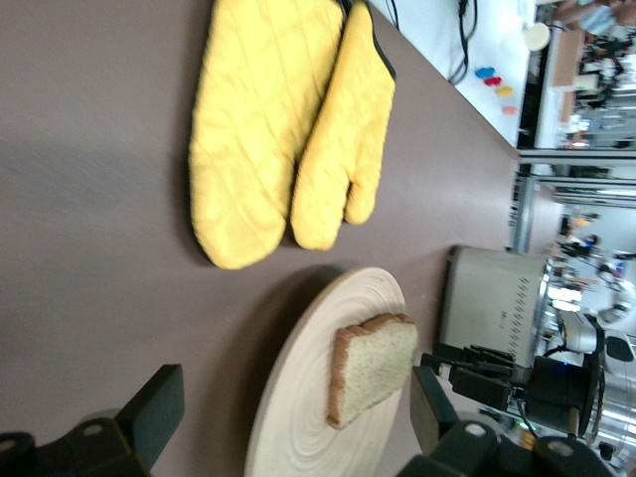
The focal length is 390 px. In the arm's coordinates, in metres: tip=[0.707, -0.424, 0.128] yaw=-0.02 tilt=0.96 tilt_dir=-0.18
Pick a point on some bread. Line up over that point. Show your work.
Bread: at (376, 369)
Where the gripper would land: (134, 320)
Error right in the image ≈ 0.250 m
Error up in the image ≈ -0.143 m
Image right, in the arm's axes = (cos(yaw), sin(yaw)) = (cos(-0.02), sin(-0.02)) = (1.000, -0.020)
Image up, in the arm's axes = (-sin(yaw), cos(yaw)) = (0.020, 1.000)
Move = error right * image right + error up * image up = 0.250 * (1.000, -0.020) + (-0.143) * (0.020, 1.000) = (0.247, -0.148) m
Goal = tip + move = (0.707, -0.424) + (0.247, -0.148) = (0.954, -0.572) m
Length of the move = sqrt(0.247^2 + (-0.148)^2) = 0.288 m
Lined up before moving (within 0.02 m)? 0.288 >= 0.02, so no
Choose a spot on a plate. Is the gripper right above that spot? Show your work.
Plate: at (298, 417)
Where the gripper would land: (134, 320)
Error right in the image ≈ 0.146 m
Error up in the image ≈ -0.157 m
Image right, in the arm's axes = (cos(yaw), sin(yaw)) = (cos(-0.02), sin(-0.02)) = (1.000, -0.020)
Image up, in the arm's axes = (-sin(yaw), cos(yaw)) = (0.020, 1.000)
Move = error right * image right + error up * image up = 0.146 * (1.000, -0.020) + (-0.157) * (0.020, 1.000) = (0.143, -0.160) m
Goal = tip + move = (0.707, -0.424) + (0.143, -0.160) = (0.850, -0.584) m
Length of the move = sqrt(0.143^2 + (-0.160)^2) = 0.215 m
Lined up (within 0.02 m)? 0.215 >= 0.02, so no
